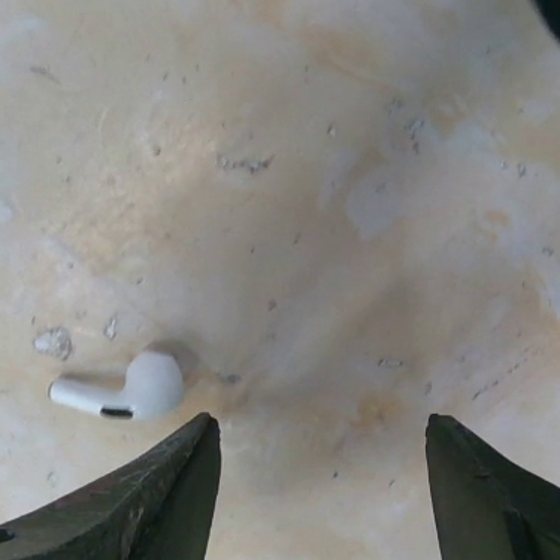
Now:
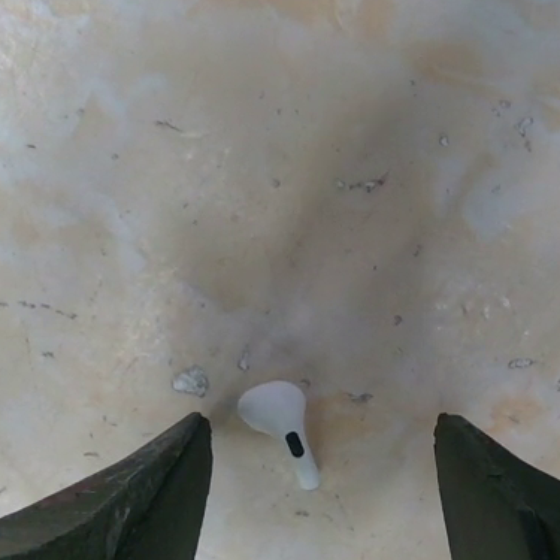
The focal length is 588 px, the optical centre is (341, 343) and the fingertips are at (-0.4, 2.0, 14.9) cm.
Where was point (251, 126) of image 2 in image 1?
[134, 87]
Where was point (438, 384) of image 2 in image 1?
[307, 374]
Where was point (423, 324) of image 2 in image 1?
[297, 313]
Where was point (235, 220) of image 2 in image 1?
[111, 183]
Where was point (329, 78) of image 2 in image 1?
[220, 50]
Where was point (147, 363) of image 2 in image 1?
[7, 318]
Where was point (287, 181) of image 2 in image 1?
[168, 150]
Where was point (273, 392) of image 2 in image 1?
[155, 364]
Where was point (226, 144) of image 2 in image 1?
[106, 102]
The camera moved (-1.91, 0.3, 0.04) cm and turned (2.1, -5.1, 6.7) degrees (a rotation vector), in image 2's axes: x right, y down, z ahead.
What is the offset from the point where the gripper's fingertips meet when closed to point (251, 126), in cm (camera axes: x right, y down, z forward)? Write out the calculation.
In image 1: (134, 87)
Lens distortion: small
Without the rotation = (134, 87) rotated by (-2.1, 5.1, -6.7) degrees = (168, 141)
Disparity in x = 168 − 251 = -83 px
Pixels from centre = 168 − 341 = -173 px
Depth = (focal length × move right − pixels from centre × move ahead) ÷ disparity = (588 × (-1.91) − (-173) × 0.04) ÷ (-83) = (-1123.08 − (-6.92)) ÷ (-83) = -1116.16 ÷ (-83) = 13.4 cm
Right of the camera = (x − centre x) × depth ÷ focal length = (251 − 341) × 13.4 ÷ 588 = -2.1 cm
Down from the camera = (y − centre y) × depth ÷ focal length = (126 − 343) × 13.4 ÷ 588 = -4.9 cm
Offset = (right, down, depth) − fingertips = (-2.1, -4.9, 13.4) − (-0.4, 2.0, 14.9) = (-1.7, -6.9, -1.5) cm
Between the fingers? no
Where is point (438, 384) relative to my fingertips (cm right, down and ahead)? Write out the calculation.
In image 1: (307, 374)
Lens distortion: small
Without the rotation = (307, 374) rotated by (-2.1, 5.1, -6.7) degrees = (364, 396)
Disparity in x = 364 − 438 = -74 px
Pixels from centre = 364 − 341 = 23 px
Depth = (focal length × move right − pixels from centre × move ahead) ÷ disparity = (588 × (-1.91) − 23 × 0.04) ÷ (-74) = (-1123.08 − 0.92) ÷ (-74) = -1124 ÷ (-74) = 15.2 cm
Right of the camera = (x − centre x) × depth ÷ focal length = (438 − 341) × 15.2 ÷ 588 = 2.5 cm
Down from the camera = (y − centre y) × depth ÷ focal length = (384 − 343) × 15.2 ÷ 588 = 1.1 cm
Offset = (right, down, depth) − fingertips = (2.5, 1.1, 15.2) − (-0.4, 2.0, 14.9) = (2.9, -0.9, 0.3) cm
Between the fingers? maybe
